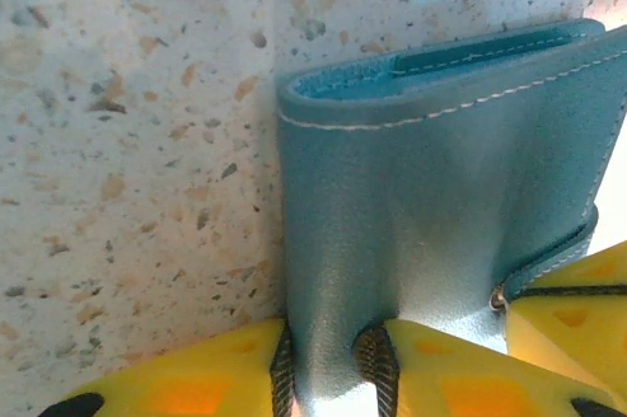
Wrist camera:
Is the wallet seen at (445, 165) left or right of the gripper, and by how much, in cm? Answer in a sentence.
The lateral offset of the wallet seen at (445, 165) from the gripper fingertips is 1.6cm to the right.

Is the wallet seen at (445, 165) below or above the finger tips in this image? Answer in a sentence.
In the image, the wallet seen at (445, 165) is above the finger tips.

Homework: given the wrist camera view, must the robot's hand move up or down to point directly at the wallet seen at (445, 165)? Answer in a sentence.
In the camera picture, the jaws need to travel toward the wallet seen at (445, 165) by going up.

